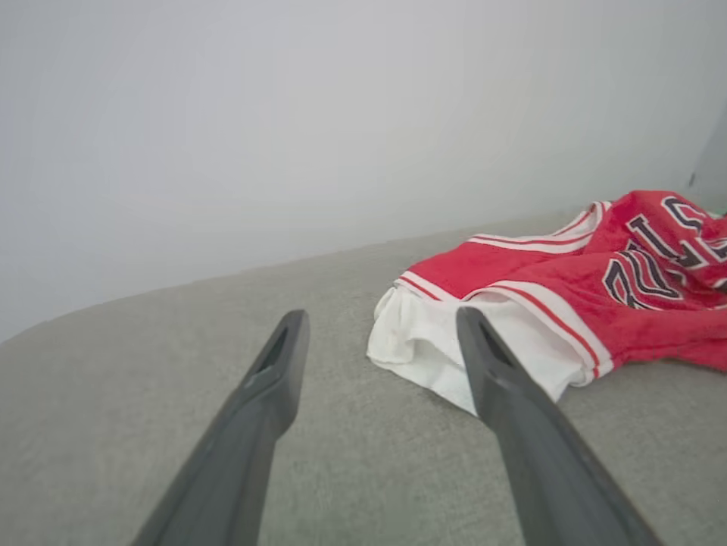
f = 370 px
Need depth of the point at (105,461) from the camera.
It's about 22.0 cm away.

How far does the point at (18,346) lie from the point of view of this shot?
That's 31.7 cm.

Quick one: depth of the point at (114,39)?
The camera is 32.8 cm from the point at (114,39).

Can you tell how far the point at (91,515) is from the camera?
19.7 cm, roughly.

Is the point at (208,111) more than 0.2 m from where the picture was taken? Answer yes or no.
yes

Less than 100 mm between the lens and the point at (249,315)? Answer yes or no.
no

